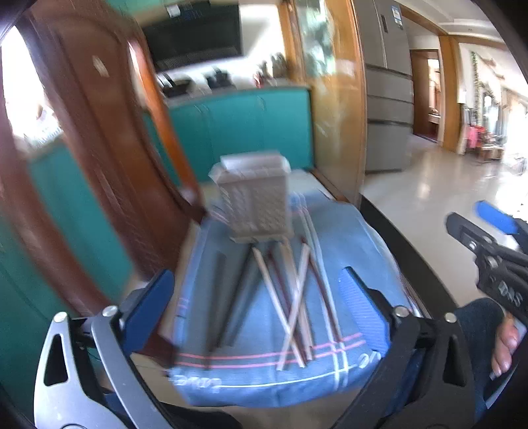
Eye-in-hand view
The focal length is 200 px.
the chopsticks at <297, 297> to the pale slotted utensil holder at <256, 201> dist	0.188 m
the pale slotted utensil holder at <256, 201> end-to-end length	0.190 m
the pale slotted utensil holder at <256, 201> width across	0.134 m
farthest of the blue towel at <251, 379> and the chopsticks at <297, 297>	the chopsticks
the pale slotted utensil holder at <256, 201> observed depth	0.381 m
